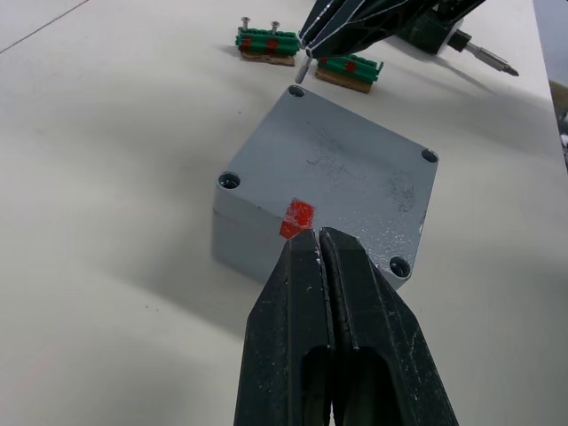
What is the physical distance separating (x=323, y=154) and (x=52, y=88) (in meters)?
0.174

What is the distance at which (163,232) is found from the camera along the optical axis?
0.168 metres

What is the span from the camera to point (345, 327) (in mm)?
60

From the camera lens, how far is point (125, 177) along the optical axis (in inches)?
7.14

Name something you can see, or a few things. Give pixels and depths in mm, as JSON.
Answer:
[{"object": "lid", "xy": [341, 182], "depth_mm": 139}, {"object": "electric screwdriver", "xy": [461, 47], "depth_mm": 323}]

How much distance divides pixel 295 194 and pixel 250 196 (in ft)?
0.054

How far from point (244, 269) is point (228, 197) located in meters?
0.045

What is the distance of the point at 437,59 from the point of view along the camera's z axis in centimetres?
32.4

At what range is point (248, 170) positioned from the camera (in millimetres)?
135

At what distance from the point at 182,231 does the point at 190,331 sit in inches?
1.92

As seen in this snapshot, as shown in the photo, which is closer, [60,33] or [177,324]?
[177,324]

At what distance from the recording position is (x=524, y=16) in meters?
0.417

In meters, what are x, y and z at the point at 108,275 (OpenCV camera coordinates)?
(-0.077, 0.028, 0.151)

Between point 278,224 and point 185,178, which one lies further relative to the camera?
point 185,178

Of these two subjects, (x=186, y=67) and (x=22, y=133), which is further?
(x=186, y=67)

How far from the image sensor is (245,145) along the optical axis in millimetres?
141

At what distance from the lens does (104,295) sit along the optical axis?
0.146 m

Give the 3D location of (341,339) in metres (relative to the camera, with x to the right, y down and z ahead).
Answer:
(0.010, 0.022, 0.060)
